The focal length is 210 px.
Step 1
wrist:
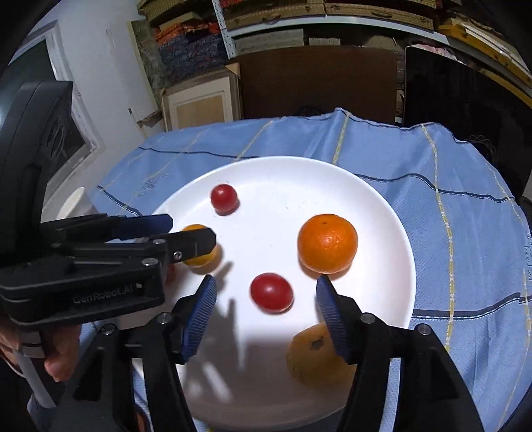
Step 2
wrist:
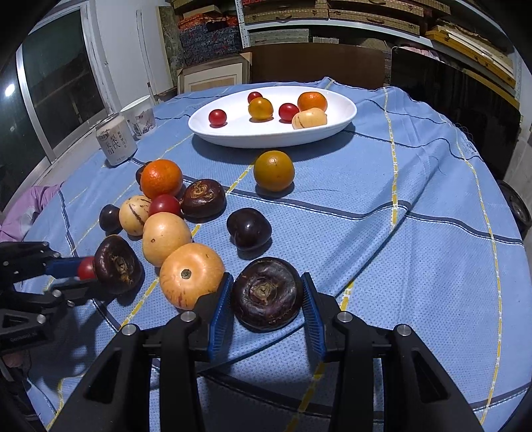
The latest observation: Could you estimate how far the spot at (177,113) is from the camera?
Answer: The depth is 42.6 centimetres.
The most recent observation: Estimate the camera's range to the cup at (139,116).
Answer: The cup at (139,116) sits about 31.8 centimetres away.
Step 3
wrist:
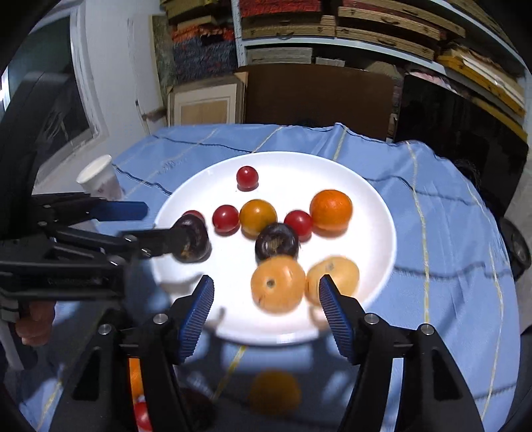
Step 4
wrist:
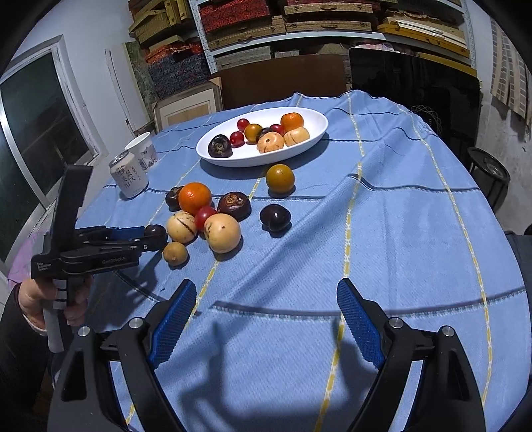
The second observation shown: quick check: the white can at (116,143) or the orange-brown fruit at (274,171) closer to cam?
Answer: The orange-brown fruit is nearer the lens.
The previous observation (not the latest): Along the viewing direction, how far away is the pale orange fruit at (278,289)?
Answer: Roughly 14.7 centimetres.
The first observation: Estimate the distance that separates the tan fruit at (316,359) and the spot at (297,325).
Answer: Around 4.7 centimetres.
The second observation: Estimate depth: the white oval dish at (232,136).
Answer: That's 20.0 centimetres.
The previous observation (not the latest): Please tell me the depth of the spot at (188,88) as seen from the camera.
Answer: I'd say 109.7 centimetres.
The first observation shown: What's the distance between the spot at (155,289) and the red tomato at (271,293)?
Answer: Around 7.5 centimetres.
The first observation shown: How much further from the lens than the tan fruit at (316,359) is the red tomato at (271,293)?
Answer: 3.8 centimetres behind.
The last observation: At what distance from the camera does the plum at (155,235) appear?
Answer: Estimated at 23.5 centimetres.
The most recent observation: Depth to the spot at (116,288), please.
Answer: 21.1 centimetres, roughly.
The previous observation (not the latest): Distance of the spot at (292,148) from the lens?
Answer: The camera is 37.3 centimetres from the spot at (292,148).
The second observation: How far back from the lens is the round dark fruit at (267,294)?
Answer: About 10.5 centimetres from the camera.
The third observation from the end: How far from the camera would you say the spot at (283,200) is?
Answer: The spot at (283,200) sits about 18.2 centimetres away.
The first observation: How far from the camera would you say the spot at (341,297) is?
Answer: That's 9.4 centimetres.
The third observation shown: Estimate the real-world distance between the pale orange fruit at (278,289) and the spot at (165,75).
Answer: Approximately 170.2 centimetres.
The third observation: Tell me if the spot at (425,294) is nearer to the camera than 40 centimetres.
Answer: Yes
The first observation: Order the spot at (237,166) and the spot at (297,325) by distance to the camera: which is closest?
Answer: That's the spot at (297,325).
